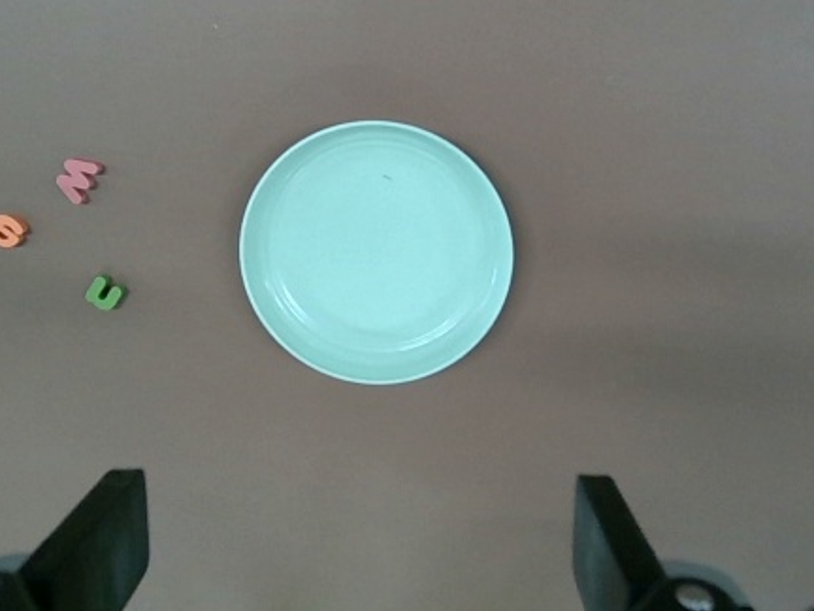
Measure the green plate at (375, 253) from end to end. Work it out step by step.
Real size ≈ 19.9 cm
Edge pixels: (280, 156), (472, 348)
Size in the image = √((472 - 280)² + (348 - 156)²) = 272 px
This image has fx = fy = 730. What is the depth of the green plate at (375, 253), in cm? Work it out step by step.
Distance = focal length × real size / size in the image = 730 × 19.9 / 272 = 53.4 cm
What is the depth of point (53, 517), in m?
0.623
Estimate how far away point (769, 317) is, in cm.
55.0
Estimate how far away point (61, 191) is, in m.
0.554
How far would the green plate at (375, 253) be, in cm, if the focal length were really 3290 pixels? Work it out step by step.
Distance = focal length × real size / size in the image = 3290 × 19.9 / 272 = 240.7 cm
